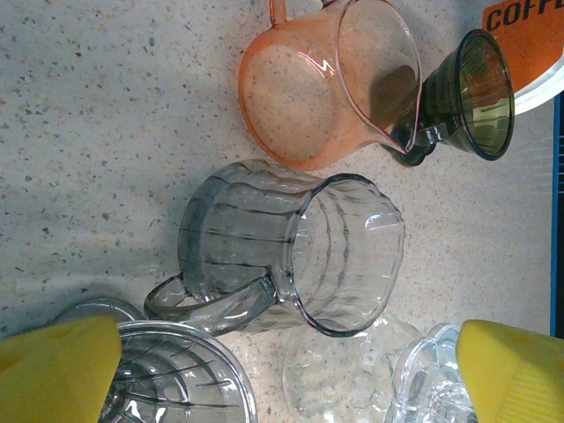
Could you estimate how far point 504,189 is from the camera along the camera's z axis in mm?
493

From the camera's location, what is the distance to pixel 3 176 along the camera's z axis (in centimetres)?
15.9

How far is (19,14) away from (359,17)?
0.174 meters

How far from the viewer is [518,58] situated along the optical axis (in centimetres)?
37.9

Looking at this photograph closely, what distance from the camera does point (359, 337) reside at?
0.995 feet

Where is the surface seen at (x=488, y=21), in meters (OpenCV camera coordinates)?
(0.252, -0.231, 0.414)

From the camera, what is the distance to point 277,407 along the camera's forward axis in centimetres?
25.0

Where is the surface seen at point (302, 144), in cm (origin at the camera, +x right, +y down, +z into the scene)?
(1.6, -5.1, 26.8)

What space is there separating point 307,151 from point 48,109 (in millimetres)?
170

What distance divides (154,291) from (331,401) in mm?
193

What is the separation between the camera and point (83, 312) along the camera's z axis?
0.573ft

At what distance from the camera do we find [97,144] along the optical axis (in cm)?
18.3

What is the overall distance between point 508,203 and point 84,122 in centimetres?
54.4

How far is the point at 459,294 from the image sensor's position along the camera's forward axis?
0.411m

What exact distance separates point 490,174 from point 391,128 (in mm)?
329

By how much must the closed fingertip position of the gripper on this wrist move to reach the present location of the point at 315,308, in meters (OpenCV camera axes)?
(0.018, 0.023, 0.107)

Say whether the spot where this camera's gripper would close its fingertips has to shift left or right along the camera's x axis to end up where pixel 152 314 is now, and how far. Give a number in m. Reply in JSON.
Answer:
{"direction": "left", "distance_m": 0.057}

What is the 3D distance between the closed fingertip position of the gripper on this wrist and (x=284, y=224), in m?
0.061

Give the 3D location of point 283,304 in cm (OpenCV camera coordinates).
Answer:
(0.1, 4.0, 14.9)

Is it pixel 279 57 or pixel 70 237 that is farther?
pixel 279 57

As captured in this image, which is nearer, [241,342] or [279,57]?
[241,342]

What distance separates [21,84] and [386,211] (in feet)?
0.639

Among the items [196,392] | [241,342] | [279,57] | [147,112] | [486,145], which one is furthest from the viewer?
[486,145]

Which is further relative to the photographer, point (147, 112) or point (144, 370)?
point (147, 112)

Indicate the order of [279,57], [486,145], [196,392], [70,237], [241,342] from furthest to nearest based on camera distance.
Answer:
[486,145] > [279,57] > [241,342] > [70,237] > [196,392]

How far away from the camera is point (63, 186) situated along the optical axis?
0.569 feet

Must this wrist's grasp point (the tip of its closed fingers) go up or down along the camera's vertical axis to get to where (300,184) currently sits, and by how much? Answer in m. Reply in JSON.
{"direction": "up", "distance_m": 0.047}
